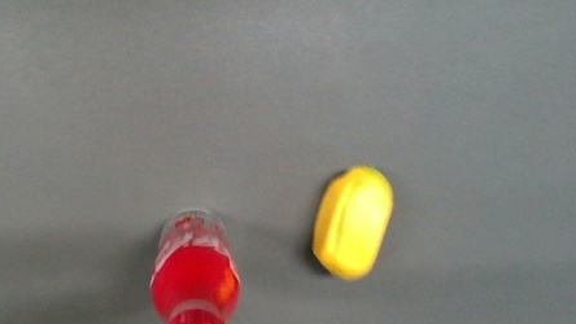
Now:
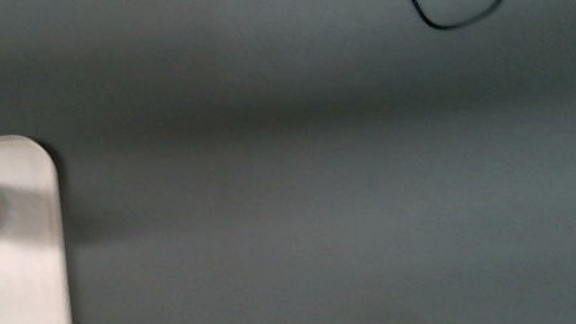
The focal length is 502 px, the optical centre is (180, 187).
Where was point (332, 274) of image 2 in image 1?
[230, 92]
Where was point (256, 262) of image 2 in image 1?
[130, 71]
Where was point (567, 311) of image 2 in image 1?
[538, 162]
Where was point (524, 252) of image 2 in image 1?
[490, 80]
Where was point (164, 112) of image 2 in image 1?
out of view
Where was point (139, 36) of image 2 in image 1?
out of view
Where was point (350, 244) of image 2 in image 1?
[256, 54]
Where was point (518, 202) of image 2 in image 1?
[488, 12]
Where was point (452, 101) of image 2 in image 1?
out of view
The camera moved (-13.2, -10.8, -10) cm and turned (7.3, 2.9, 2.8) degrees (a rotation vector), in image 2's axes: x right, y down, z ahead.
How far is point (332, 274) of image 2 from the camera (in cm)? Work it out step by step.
Match in image 1: (230, 92)
Lens distortion: small
Corrected for the turn = (230, 92) rotated by (-7.3, -2.9, -2.8) degrees = (201, 156)
Parallax in x = 201 - 332 = -131 px
Pixels from centre = 201 - 180 = 21 px
Depth = (focal length · move right - pixels from centre · move ahead) / parallax = (502 · (-13.2) - 21 · (-10)) / (-131) = (-6626.4 - (-210)) / (-131) = -6416.4 / (-131) = 49.0 cm
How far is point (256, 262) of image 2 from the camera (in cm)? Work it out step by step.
Match in image 1: (130, 71)
Lens distortion: small
Corrected for the turn = (130, 71) rotated by (-7.3, -2.9, -2.8) degrees = (101, 139)
Parallax in x = 101 - 256 = -155 px
Pixels from centre = 101 - 180 = -79 px
Depth = (focal length · move right - pixels from centre · move ahead) / parallax = (502 · (-13.2) - (-79) · (-10)) / (-155) = (-6626.4 - 790) / (-155) = -7416.4 / (-155) = 47.8 cm
